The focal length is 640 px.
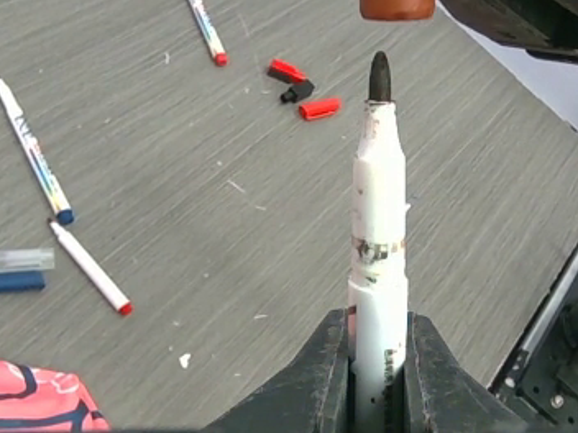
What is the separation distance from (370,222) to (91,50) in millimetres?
515

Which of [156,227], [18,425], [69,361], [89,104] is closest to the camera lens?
[18,425]

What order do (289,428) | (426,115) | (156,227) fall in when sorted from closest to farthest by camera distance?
1. (289,428)
2. (156,227)
3. (426,115)

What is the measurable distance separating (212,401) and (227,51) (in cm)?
32.3

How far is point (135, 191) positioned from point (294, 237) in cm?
12.7

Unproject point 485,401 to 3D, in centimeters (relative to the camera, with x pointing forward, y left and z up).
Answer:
(8.8, -2.8, -2.7)

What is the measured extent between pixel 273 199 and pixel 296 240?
41mm

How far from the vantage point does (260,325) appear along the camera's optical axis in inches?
19.00

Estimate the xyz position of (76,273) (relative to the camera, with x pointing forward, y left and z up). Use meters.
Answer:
(0.463, 0.144, -0.039)

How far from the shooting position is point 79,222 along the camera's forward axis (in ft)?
1.586

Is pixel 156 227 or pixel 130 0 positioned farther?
pixel 130 0

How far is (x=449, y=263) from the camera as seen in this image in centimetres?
56.6

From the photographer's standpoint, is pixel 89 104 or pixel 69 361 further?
pixel 89 104

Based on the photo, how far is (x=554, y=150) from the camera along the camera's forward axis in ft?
2.274

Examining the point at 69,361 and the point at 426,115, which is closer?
the point at 69,361

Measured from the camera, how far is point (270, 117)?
588 mm

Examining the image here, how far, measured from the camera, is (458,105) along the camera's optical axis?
67.8cm

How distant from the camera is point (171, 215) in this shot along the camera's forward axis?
19.99 inches

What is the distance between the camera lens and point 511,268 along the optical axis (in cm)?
58.7

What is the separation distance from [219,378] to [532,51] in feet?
1.160

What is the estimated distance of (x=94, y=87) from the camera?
1.792ft

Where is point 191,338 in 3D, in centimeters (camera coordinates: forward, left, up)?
(46.2, 6.7, -8.6)

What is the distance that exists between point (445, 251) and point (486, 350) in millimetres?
96
